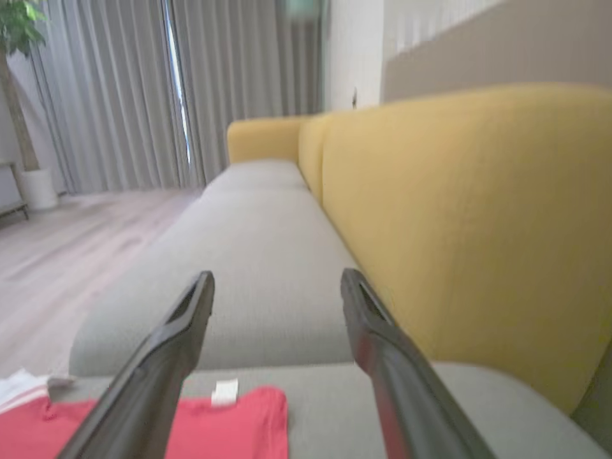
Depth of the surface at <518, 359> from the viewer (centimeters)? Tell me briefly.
In this image, the depth of the surface at <518, 359> is roughly 48.1 cm.
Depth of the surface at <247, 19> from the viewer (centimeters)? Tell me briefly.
In this image, the depth of the surface at <247, 19> is roughly 307.4 cm.
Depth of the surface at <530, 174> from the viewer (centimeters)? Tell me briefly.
In this image, the depth of the surface at <530, 174> is roughly 40.1 cm.
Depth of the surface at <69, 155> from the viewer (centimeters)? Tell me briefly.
In this image, the depth of the surface at <69, 155> is roughly 321.6 cm.
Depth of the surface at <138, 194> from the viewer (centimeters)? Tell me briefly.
In this image, the depth of the surface at <138, 194> is roughly 317.0 cm.
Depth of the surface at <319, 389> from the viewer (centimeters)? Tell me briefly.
In this image, the depth of the surface at <319, 389> is roughly 34.0 cm.
